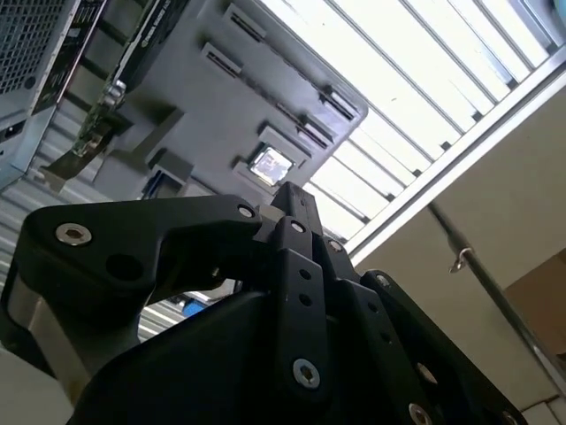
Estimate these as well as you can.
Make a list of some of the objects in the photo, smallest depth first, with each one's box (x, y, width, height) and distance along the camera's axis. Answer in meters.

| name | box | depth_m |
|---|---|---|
| metal computer case | [0, 0, 106, 189] | 0.247 |
| blue plastic object | [182, 300, 24, 17] | 0.271 |
| metal rod | [97, 19, 31, 27] | 0.310 |
| metal rod | [472, 0, 63, 72] | 0.314 |
| gray plastic tray | [123, 0, 244, 203] | 0.316 |
| metal rod | [447, 0, 69, 81] | 0.320 |
| metal rod | [400, 0, 98, 105] | 0.322 |
| metal rod | [79, 56, 30, 25] | 0.329 |
| metal rod | [63, 90, 30, 22] | 0.342 |
| metal rod | [310, 181, 61, 43] | 0.408 |

